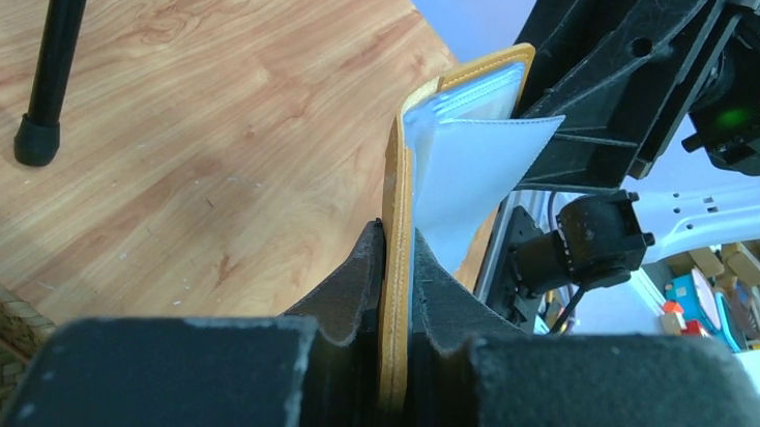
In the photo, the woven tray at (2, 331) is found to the left of the gripper.
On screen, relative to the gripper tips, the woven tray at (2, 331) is lower.
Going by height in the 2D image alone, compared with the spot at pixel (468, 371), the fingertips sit higher.
